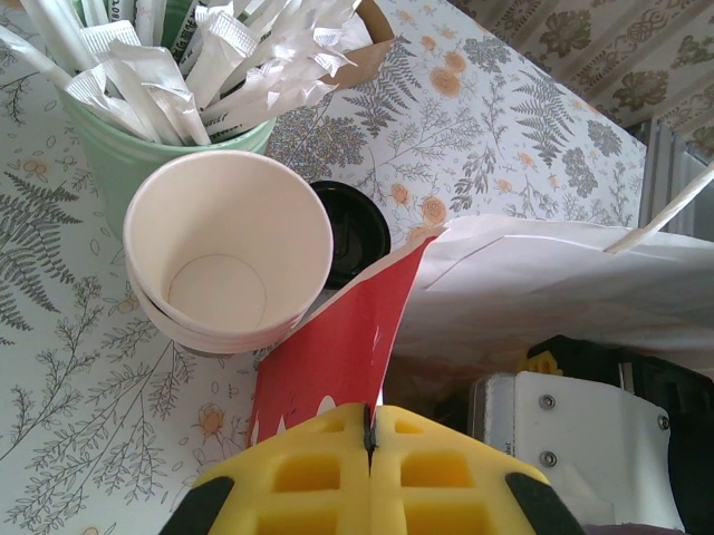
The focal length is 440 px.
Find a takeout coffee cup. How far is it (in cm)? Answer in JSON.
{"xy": [229, 236], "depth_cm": 26.9}
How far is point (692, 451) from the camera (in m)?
0.163
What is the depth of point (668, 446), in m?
0.169
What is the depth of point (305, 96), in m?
0.166
